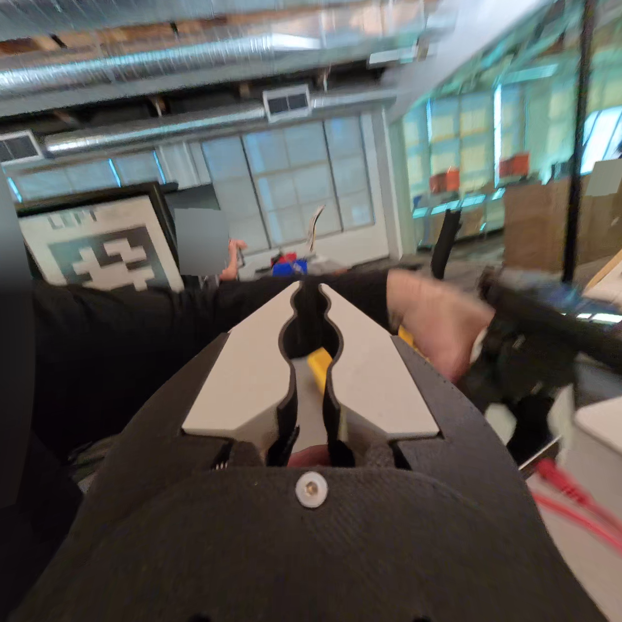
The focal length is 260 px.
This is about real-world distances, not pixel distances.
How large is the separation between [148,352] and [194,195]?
3767 millimetres

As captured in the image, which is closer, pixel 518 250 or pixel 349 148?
pixel 518 250

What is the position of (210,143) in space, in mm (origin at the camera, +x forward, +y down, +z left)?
(4526, -2897, 1739)

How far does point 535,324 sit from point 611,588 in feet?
0.908

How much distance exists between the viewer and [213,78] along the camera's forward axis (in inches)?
108.96

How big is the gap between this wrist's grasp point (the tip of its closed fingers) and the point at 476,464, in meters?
0.113

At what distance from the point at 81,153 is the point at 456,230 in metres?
5.021

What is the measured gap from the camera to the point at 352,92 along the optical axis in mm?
4063

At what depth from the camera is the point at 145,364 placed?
0.926 feet

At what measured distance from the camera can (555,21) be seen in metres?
3.250

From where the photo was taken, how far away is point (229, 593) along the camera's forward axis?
3.8 centimetres

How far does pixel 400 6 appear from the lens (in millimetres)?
2690

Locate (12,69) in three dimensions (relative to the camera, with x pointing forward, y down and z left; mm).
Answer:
(2258, -2090, 2581)

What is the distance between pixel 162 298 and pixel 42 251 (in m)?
0.309

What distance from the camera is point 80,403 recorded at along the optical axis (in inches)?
10.00

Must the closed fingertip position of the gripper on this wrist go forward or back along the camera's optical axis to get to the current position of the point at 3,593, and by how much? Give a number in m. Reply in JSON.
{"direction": "forward", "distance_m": 0.032}

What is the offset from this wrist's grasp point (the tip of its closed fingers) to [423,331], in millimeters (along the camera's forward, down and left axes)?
(72, 32, -96)

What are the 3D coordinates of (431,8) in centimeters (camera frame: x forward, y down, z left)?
(281.2, -325.5, -130.4)

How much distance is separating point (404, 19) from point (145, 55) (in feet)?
8.599

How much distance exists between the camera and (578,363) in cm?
48.0

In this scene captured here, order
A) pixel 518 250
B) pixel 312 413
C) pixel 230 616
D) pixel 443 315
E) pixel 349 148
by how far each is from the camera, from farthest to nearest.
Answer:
pixel 349 148 > pixel 518 250 > pixel 312 413 > pixel 443 315 > pixel 230 616

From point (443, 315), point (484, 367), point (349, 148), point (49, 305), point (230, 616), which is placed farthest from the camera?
point (349, 148)

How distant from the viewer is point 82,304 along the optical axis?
10.16 inches

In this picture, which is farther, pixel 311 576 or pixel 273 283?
pixel 273 283

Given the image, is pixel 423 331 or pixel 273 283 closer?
pixel 423 331

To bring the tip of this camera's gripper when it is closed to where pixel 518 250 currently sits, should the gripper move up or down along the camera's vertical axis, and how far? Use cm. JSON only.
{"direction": "up", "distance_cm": 69.2}

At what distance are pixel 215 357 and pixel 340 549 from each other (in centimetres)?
6.0
